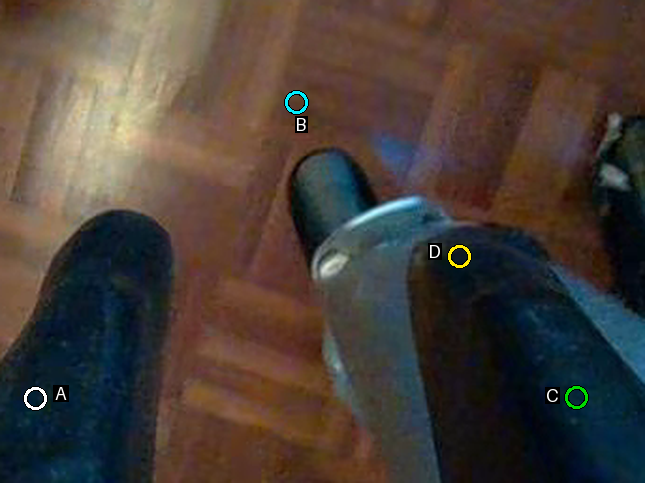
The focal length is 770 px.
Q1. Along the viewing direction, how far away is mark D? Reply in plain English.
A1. Close to 93 mm.

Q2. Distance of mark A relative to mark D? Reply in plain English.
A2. The distance is about 53 mm.

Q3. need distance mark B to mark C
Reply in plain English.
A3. I'd say 606 mm.

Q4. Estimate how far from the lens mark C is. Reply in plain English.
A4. Close to 66 mm.

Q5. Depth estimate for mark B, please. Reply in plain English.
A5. It's 655 mm away.

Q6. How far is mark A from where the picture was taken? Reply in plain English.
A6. Estimated at 59 mm.

